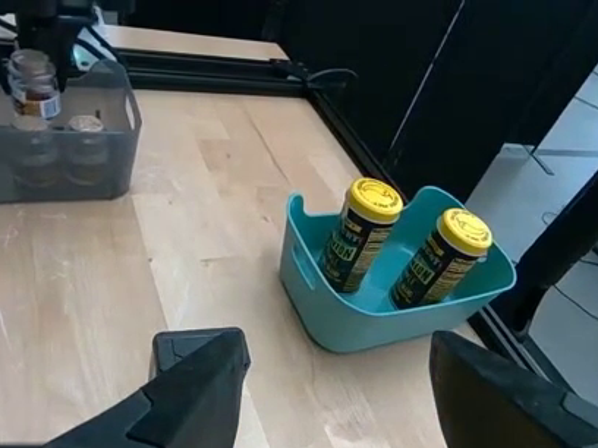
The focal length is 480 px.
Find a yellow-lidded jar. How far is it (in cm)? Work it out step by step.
Position in the image: (371, 210)
Opposite edges: (338, 225), (380, 246)
Size in pixels = sqrt((380 - 338)^2 + (246 - 225)^2) = 47 px
True size ≈ 4.1 cm
Distance from the camera = focal length * true size / size in pixels = 480 * 4.1 / 47 = 41.9 cm
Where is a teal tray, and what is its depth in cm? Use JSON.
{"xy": [352, 322], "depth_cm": 37.3}
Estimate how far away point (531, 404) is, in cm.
6.9
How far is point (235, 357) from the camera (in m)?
0.091
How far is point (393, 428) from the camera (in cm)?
38.3
